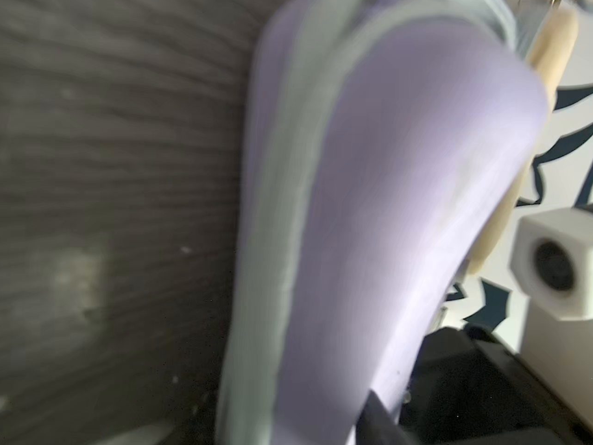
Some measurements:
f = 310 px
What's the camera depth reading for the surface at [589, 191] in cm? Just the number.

56.0

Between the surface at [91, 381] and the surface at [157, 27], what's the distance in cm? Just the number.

5.8

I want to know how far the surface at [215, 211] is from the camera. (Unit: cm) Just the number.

6.2

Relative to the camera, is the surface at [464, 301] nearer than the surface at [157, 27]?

no

